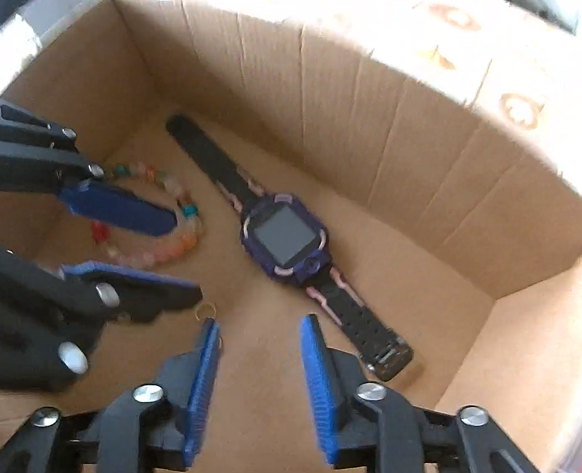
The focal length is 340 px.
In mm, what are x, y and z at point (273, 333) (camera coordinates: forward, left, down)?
(192, 9, 56)

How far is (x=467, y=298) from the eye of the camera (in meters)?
0.195

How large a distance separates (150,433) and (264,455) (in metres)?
0.135

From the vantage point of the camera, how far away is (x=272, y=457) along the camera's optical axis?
168 millimetres

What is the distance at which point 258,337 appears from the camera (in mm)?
192

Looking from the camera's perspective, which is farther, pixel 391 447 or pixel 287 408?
pixel 287 408

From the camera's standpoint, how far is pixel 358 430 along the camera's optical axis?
68 millimetres

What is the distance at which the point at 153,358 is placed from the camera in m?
0.189

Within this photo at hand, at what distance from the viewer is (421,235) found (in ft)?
0.656

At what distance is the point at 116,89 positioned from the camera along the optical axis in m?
0.223

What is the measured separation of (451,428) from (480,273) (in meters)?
0.145

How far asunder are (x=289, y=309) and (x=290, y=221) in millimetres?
51

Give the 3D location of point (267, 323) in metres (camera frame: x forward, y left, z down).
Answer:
(0.194, 0.013, 0.050)

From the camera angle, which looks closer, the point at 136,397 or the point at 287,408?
the point at 136,397

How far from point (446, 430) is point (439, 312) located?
0.138m

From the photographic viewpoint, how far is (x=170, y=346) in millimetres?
191

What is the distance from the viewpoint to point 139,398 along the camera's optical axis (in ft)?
0.230

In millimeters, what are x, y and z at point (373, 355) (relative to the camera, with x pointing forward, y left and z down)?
(171, -44, 62)

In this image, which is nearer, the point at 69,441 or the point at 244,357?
the point at 69,441

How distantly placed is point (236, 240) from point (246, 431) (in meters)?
0.116

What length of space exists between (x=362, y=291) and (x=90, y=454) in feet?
0.551
